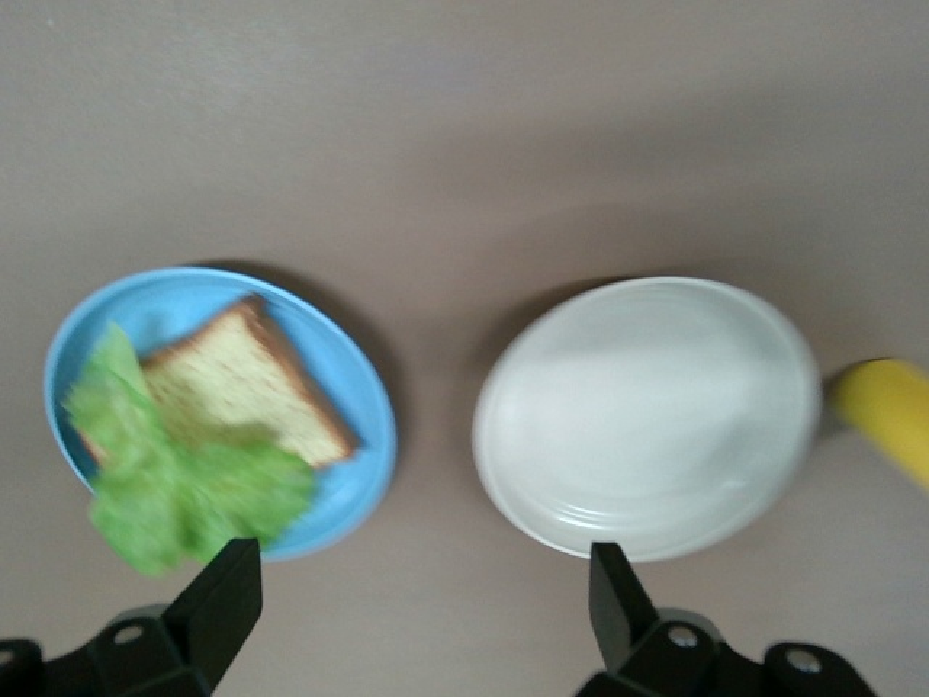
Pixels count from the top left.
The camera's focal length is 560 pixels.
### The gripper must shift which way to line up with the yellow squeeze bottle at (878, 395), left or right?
Right.

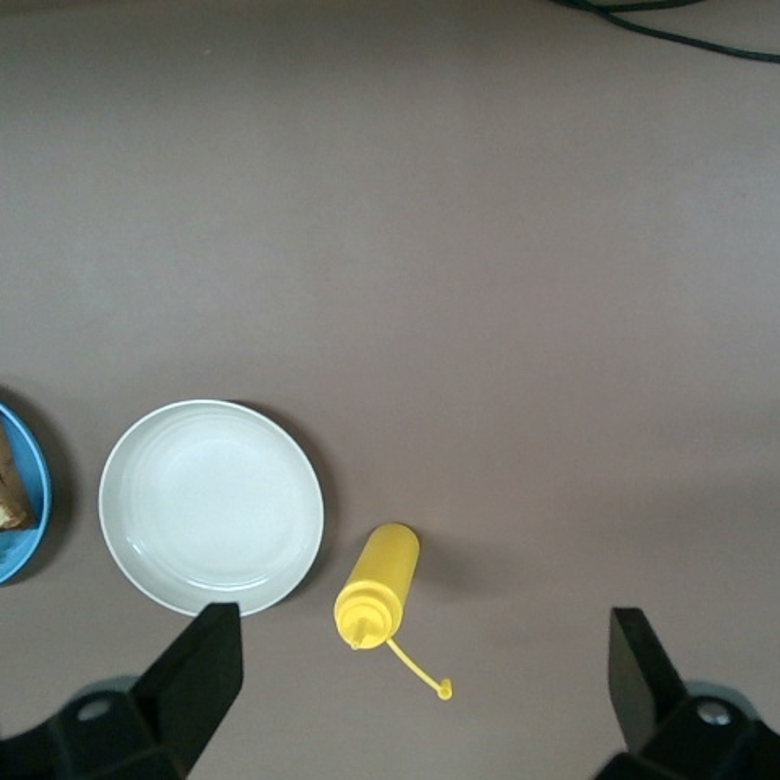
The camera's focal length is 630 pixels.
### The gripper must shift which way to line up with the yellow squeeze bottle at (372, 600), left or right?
Left.

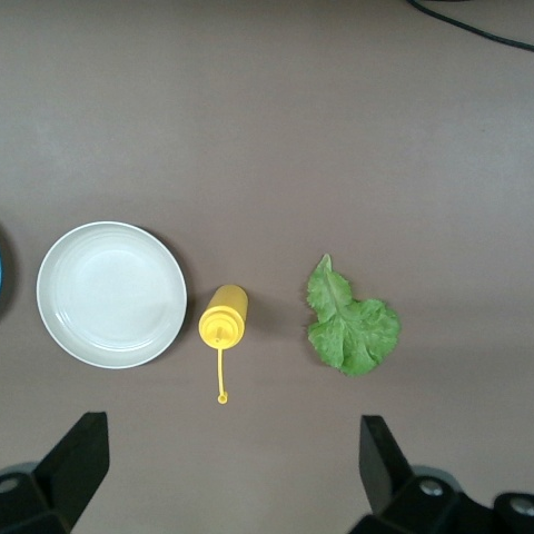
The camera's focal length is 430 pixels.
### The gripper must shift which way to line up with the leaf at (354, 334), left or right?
Right.

